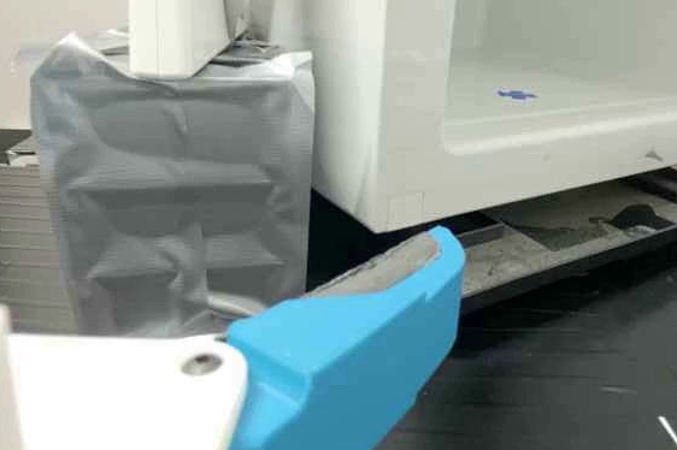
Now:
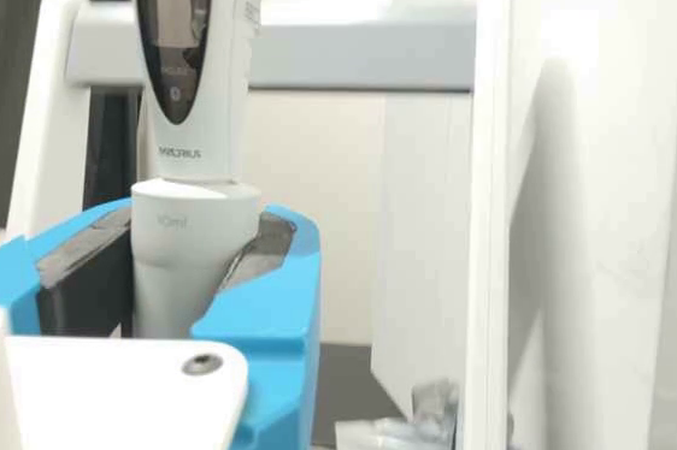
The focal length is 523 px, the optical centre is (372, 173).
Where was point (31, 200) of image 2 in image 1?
out of view
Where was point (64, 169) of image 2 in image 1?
out of view
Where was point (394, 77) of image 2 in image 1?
out of view
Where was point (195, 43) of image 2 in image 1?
out of view
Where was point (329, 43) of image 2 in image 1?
out of view
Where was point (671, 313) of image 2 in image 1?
out of view
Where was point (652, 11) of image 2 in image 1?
out of view
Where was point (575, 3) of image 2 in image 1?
out of view
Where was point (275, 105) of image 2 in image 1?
out of view
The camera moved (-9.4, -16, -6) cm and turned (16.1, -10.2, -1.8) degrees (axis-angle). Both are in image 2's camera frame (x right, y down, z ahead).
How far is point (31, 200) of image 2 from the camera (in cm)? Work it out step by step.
Same point in image 1: out of view, so can't triangulate
Depth by eye ≈ 31.7 cm
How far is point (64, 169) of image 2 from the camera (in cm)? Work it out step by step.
Same point in image 1: out of view, so can't triangulate
Depth by eye ≈ 33.4 cm
